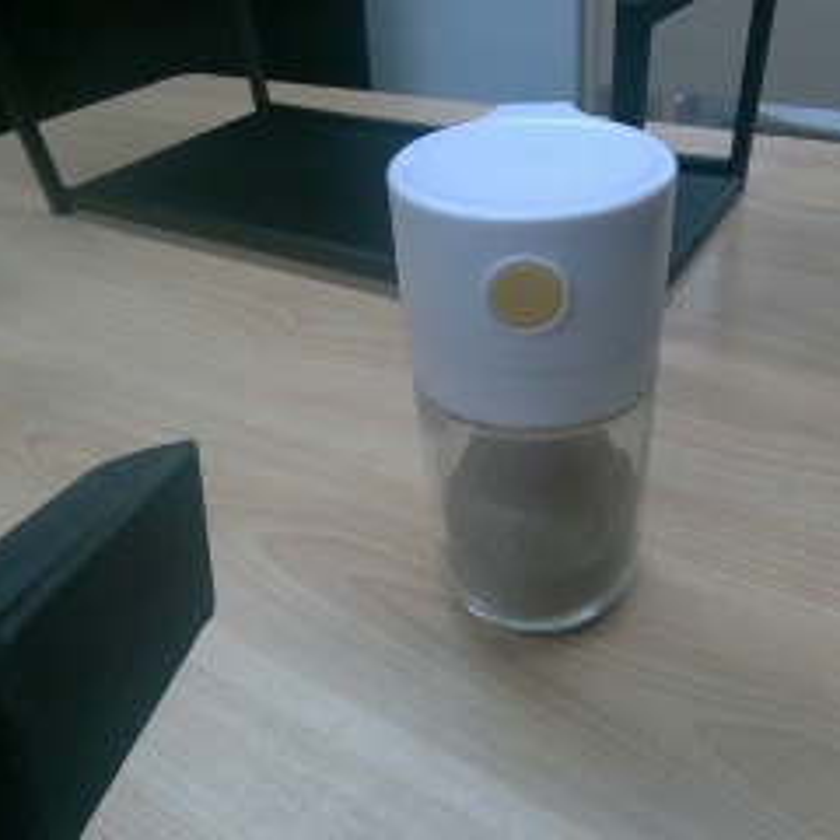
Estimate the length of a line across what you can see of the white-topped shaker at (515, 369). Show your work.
Physical span ≈ 5.8 cm
Edge pixels: (414, 369), (656, 369)
Span in pixels = 656 − 414 = 242 px
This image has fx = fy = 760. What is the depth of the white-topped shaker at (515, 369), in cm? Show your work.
Depth = focal length × physical span / span in pixels = 760 × 5.8 / 242 = 18.2 cm
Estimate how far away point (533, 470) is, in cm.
18.9
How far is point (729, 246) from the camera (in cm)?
44.5
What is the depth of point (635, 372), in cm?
17.9
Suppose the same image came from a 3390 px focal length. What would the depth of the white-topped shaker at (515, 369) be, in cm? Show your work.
Depth = focal length × physical span / span in pixels = 3390 × 5.8 / 242 = 81.2 cm
